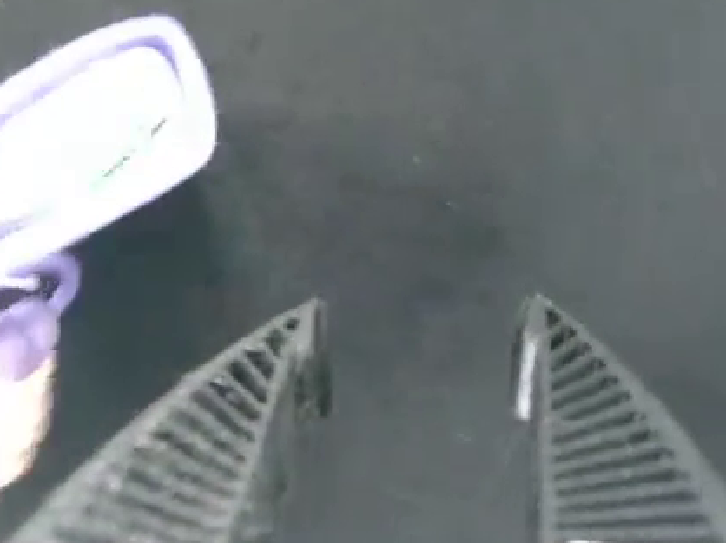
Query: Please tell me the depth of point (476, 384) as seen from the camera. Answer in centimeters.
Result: 31.8 cm
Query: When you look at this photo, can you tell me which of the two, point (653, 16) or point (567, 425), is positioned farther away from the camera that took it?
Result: point (653, 16)
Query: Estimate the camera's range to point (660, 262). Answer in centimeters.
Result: 34.1 cm
